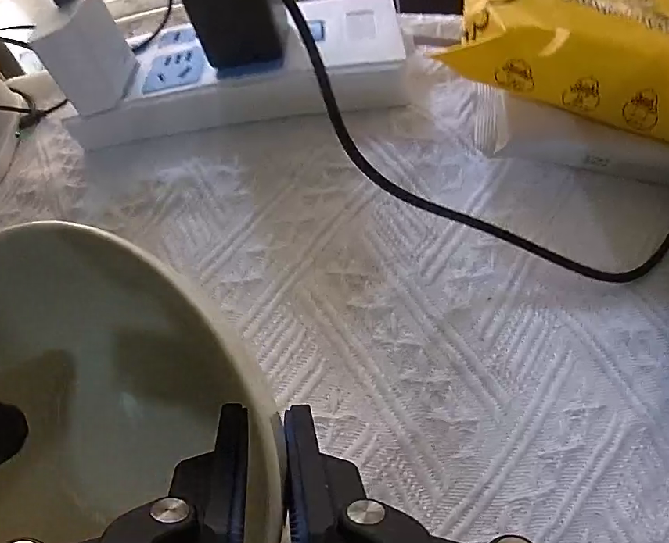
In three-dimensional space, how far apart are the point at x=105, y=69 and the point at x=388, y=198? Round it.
15 cm
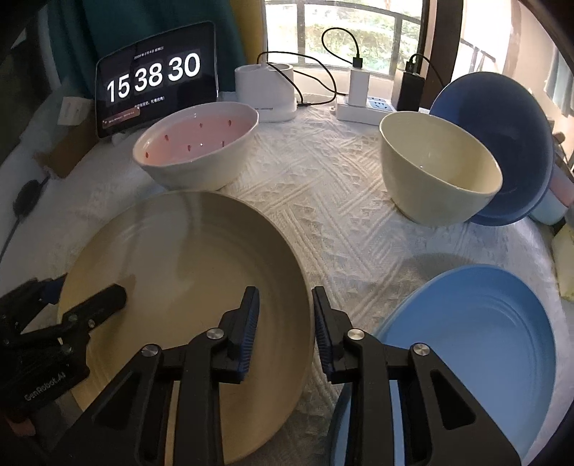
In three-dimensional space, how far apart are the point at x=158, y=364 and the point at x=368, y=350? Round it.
7 cm
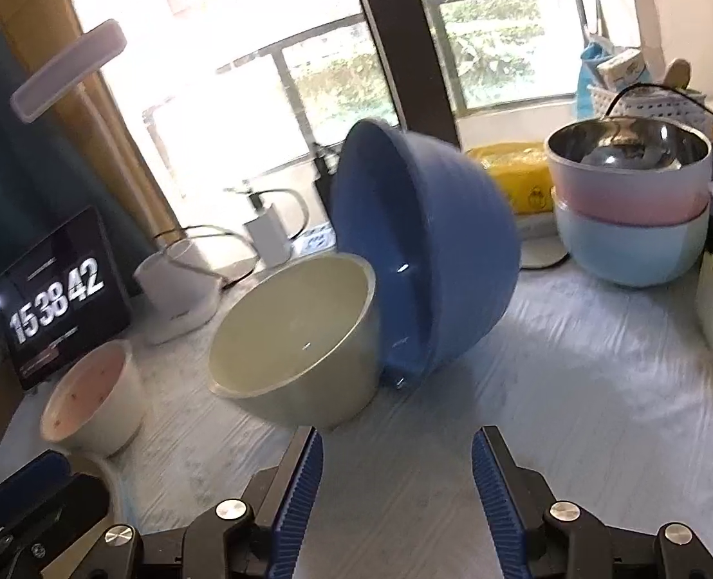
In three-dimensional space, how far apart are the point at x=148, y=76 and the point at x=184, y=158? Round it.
52 cm
